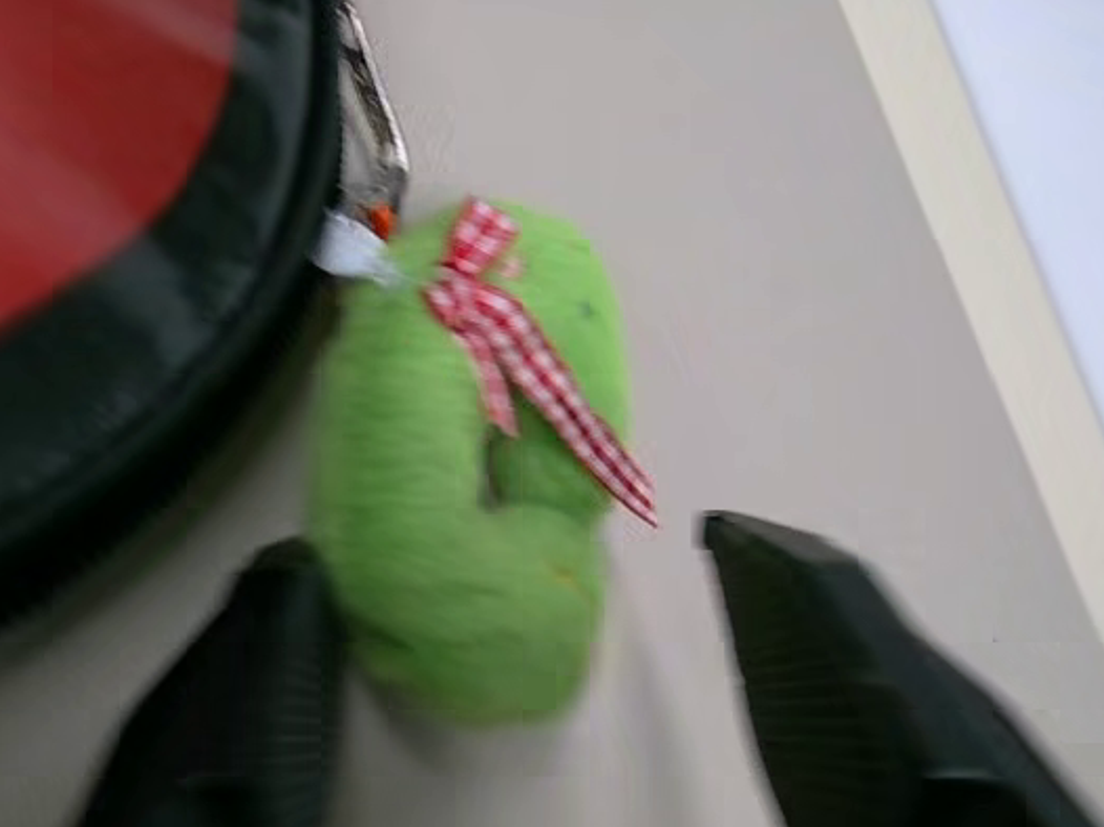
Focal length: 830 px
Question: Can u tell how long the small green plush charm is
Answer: roughly 6.7cm

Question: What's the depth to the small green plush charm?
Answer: roughly 9.3cm

